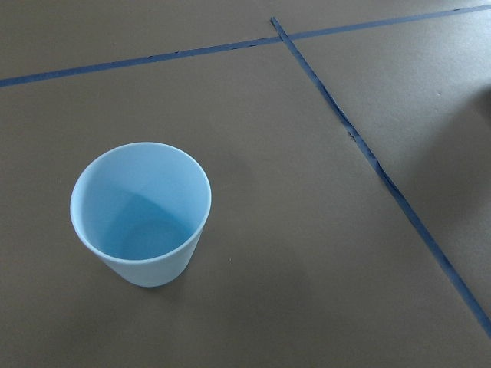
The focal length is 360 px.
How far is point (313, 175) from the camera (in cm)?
33.1
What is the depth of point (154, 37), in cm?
39.8
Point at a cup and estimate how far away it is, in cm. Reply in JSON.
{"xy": [140, 203], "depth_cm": 26.0}
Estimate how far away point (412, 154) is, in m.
0.363
